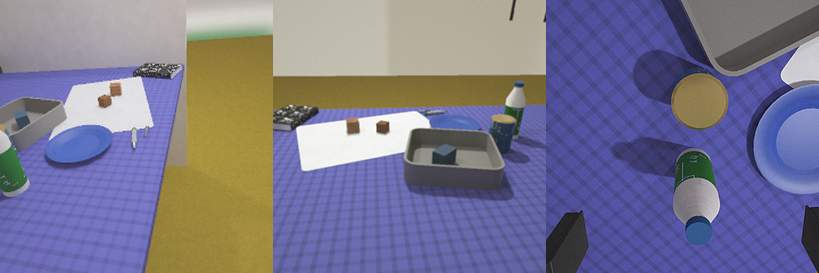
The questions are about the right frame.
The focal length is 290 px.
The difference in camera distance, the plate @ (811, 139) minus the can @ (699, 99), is 0.125 m.
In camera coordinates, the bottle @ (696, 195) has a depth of 0.361 m.
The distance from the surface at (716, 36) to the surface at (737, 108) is 0.120 m.
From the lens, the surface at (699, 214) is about 0.341 m away.
